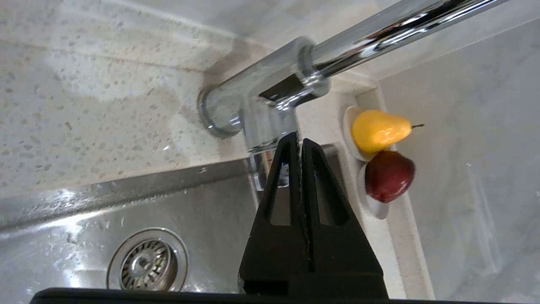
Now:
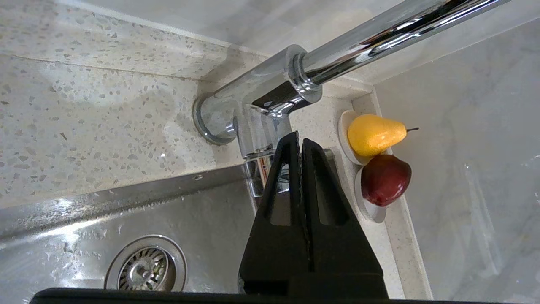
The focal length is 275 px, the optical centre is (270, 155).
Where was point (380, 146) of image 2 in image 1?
[384, 142]
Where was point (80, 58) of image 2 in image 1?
[85, 46]
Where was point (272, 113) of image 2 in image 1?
[279, 106]
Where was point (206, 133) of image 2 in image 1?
[210, 126]
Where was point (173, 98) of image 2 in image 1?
[178, 89]
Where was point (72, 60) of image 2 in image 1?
[77, 48]
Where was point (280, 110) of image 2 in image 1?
[286, 103]
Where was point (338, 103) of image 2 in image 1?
[343, 98]
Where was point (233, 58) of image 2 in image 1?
[239, 50]
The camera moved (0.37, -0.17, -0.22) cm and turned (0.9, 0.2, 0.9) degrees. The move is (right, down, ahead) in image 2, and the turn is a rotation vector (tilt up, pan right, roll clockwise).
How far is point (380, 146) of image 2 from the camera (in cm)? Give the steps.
Match in image 1: (384, 142)
Lens distortion: small
Corrected for the turn = (384, 142) rotated by (-0.9, -0.2, -0.9) degrees = (383, 145)
Parallax in x = 383 - 380 = 3 px, too small to triangulate
Depth ≈ 47.3 cm
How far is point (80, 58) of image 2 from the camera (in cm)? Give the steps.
Match in image 1: (85, 46)
Lens distortion: small
Corrected for the turn = (85, 46) rotated by (-0.9, -0.2, -0.9) degrees = (83, 54)
Parallax in y = 54 - 58 = -4 px, too small to triangulate
Depth ≈ 18.6 cm
